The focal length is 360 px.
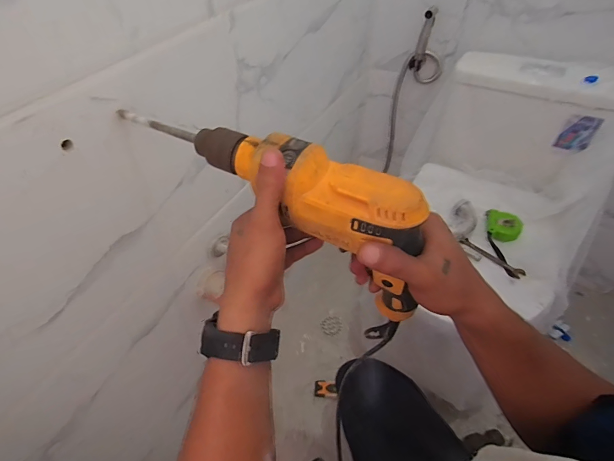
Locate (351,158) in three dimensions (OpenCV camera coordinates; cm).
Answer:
(14.6, -24.0, 119.9)

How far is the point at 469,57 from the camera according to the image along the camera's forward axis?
85.1 cm

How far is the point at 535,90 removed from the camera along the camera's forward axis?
74.5cm

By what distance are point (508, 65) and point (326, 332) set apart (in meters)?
0.809

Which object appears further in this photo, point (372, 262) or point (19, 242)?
point (19, 242)

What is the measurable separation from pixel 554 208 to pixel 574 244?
0.141 m

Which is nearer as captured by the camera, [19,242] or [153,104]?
[19,242]

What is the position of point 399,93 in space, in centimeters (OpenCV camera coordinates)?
(25.9, -38.7, 102.8)

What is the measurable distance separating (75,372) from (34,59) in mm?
405

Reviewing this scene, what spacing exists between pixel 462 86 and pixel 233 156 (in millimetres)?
686

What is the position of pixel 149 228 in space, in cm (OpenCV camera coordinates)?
(-23.6, -0.3, 52.1)

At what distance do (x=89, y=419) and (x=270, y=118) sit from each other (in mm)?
579

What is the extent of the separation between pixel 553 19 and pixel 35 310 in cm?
109.7

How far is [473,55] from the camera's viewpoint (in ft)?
2.773

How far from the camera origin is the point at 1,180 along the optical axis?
321mm

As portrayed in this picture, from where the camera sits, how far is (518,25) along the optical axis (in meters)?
0.797

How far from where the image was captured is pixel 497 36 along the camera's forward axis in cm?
84.1

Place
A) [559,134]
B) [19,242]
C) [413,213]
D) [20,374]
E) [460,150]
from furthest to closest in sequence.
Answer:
[460,150], [559,134], [20,374], [19,242], [413,213]

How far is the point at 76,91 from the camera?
1.165ft

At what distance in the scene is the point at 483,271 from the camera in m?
0.732

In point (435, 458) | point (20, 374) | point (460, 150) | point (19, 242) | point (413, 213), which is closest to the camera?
point (413, 213)

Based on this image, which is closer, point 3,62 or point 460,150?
point 3,62

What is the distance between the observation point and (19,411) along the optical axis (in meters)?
0.432
